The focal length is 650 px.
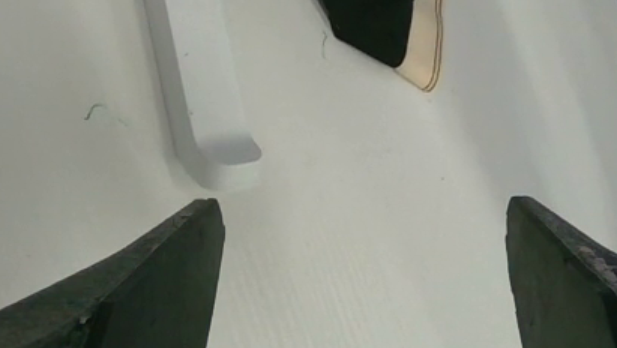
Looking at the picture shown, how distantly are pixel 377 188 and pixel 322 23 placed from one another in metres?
0.098

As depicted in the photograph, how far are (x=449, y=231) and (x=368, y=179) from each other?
2.70 inches

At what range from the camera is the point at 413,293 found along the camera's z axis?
0.368 m

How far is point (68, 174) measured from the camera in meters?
0.273

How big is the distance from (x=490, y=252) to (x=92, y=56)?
264mm

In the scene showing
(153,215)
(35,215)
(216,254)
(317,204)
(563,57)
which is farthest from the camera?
(563,57)

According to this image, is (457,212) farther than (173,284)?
Yes

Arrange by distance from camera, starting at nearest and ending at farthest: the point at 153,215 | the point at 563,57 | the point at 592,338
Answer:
the point at 592,338, the point at 153,215, the point at 563,57

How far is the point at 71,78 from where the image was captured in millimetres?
280

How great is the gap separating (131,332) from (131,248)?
20mm

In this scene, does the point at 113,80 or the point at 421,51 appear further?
the point at 421,51

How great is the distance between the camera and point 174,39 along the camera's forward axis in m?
0.289

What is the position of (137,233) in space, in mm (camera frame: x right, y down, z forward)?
(-72, 25, 285)

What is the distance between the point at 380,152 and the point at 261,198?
0.084 meters

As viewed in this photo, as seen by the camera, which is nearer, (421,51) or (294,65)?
(294,65)

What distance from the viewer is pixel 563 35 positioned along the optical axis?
51.0 cm

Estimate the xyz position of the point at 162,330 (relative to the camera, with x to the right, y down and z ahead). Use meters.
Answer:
(-0.023, 0.025, 0.109)

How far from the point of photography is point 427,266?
1.237 feet

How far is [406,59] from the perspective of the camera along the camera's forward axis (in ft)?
1.299

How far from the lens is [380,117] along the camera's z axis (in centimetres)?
37.6

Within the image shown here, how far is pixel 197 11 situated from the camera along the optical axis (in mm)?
297

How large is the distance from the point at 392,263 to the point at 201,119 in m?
0.140

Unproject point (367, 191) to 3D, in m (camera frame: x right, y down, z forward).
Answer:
(0.033, 0.009, 0.361)
